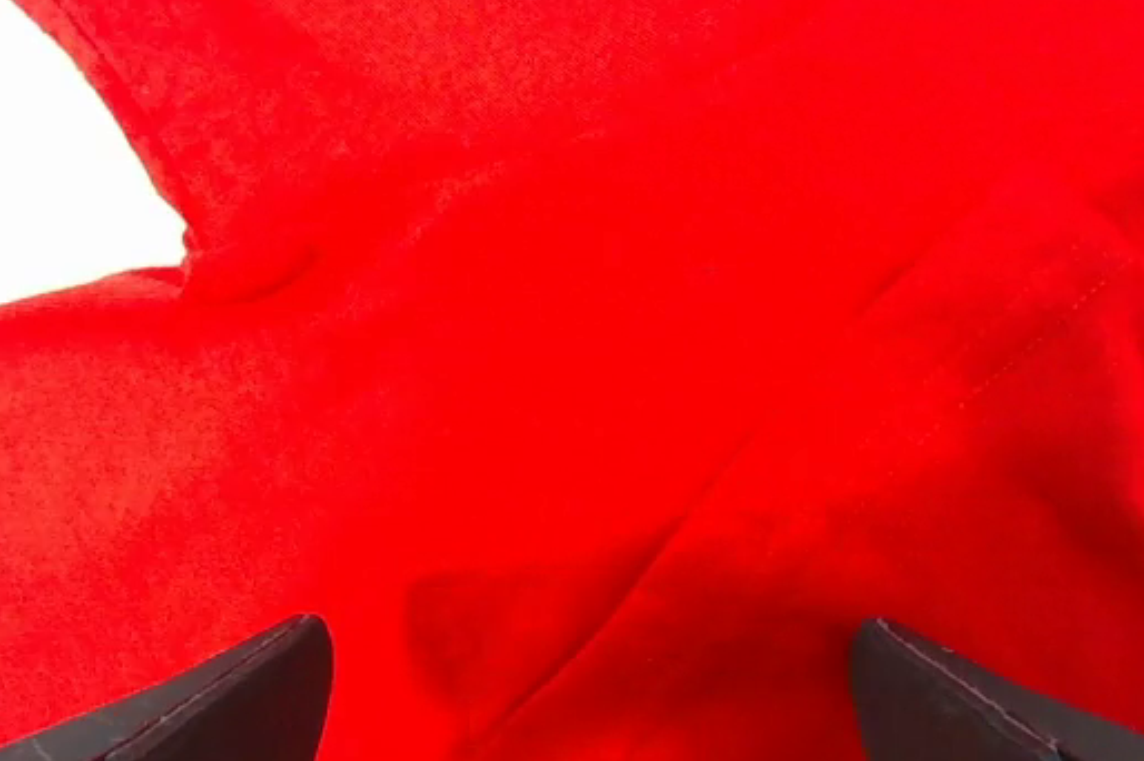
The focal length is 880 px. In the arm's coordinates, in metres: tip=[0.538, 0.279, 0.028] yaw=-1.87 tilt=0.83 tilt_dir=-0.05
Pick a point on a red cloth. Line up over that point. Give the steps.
Red cloth: pixel (617, 339)
Going straight down, the gripper lands at: (583, 615)
Error right in the picture ≈ 0.006 m
Error up in the picture ≈ 0.048 m
Picture right, in the arm's axes = (cos(yaw), sin(yaw)) = (cos(-1.87), sin(-1.87)) = (-0.295, -0.956)
Picture up, in the arm's axes = (-sin(yaw), cos(yaw)) = (0.956, -0.295)
Move = error right × picture right + error up × picture up = 0.006 × (-0.295, -0.956) + 0.048 × (0.956, -0.295) = (0.044, -0.020) m
Target = tip + move = (0.538, 0.279) + (0.044, -0.020) = (0.582, 0.259) m
Length of the move = √(0.044² + (-0.020)²) = 0.048 m
Already lined up (within 0.02 m)? 0.048 ≥ 0.02, so no
